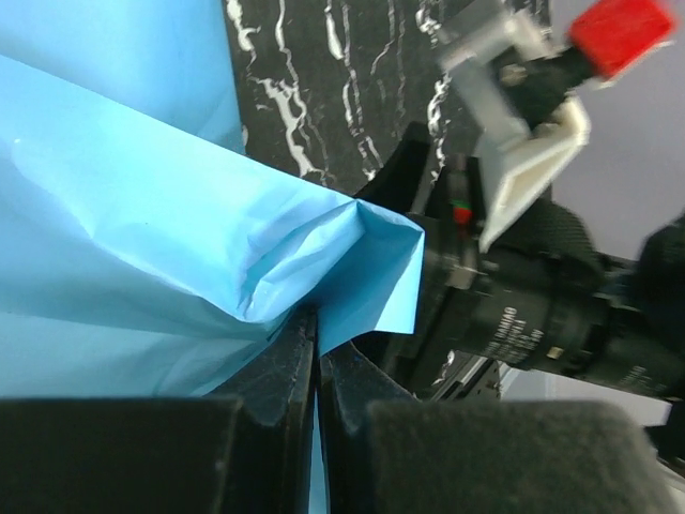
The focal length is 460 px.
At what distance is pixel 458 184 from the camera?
17.5 centimetres

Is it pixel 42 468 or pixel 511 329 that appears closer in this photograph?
pixel 42 468

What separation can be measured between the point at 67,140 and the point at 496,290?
0.482 feet

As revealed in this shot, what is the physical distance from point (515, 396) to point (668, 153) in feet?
1.127

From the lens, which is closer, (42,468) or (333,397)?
(42,468)

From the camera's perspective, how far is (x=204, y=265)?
122mm

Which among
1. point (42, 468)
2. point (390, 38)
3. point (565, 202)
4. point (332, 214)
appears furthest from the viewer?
point (565, 202)

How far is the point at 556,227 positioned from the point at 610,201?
47.4 cm

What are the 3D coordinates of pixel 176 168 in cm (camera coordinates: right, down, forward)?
(-4.5, -2.4, 12.4)

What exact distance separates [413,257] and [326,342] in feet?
0.094

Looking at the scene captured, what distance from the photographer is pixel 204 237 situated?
0.400ft

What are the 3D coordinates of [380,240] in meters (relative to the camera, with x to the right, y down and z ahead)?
(0.009, -0.004, 0.117)

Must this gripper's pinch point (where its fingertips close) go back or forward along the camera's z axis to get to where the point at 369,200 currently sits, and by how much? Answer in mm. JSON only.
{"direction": "forward", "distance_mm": 65}

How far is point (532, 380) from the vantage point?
0.643 meters

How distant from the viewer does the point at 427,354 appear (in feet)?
0.607

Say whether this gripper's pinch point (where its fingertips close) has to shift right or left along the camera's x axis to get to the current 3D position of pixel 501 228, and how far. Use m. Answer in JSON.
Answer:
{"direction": "right", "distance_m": 0.062}

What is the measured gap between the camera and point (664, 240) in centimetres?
15.8

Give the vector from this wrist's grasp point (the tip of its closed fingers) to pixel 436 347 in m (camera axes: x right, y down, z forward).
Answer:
(0.045, 0.016, 0.033)

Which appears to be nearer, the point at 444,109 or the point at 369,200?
the point at 369,200

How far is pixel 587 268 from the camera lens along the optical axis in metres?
0.170

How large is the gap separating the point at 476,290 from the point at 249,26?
7.43 inches

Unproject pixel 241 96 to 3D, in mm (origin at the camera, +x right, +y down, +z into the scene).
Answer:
(-56, -88, 253)

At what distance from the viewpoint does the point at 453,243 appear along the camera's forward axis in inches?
6.11

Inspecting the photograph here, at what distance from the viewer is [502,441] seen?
0.032 m

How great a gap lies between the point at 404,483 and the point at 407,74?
36.2 centimetres

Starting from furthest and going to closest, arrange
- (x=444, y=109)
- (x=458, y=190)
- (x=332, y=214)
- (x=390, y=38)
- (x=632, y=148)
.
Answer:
(x=632, y=148)
(x=444, y=109)
(x=390, y=38)
(x=458, y=190)
(x=332, y=214)

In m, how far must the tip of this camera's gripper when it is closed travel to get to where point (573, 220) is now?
0.101
